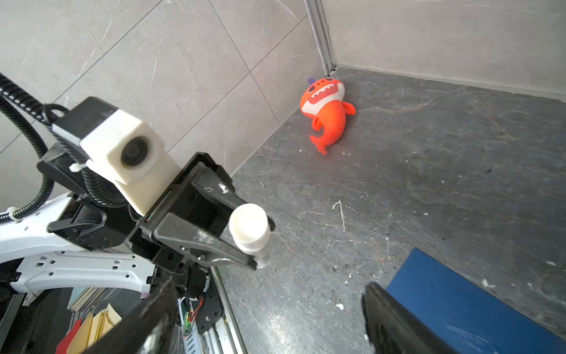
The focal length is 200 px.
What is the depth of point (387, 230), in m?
0.371
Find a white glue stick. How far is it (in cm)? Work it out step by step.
Location: (248, 226)
Endpoints: (234, 240), (270, 231)
Span in pixels = sqrt((270 - 234)^2 + (240 - 231)^2) = 37 px
Physical span: about 2.2 cm
Distance from the camera = focal length * physical span / span in pixels = 200 * 2.2 / 37 = 11.9 cm
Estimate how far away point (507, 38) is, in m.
0.369
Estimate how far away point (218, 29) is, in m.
0.558
